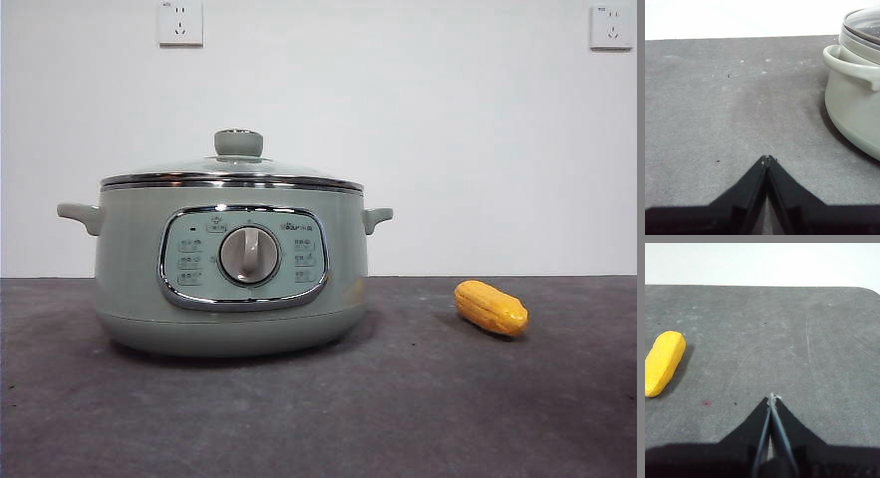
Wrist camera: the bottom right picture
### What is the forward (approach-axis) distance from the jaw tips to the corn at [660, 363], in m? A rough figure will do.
0.17 metres

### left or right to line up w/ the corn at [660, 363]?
left

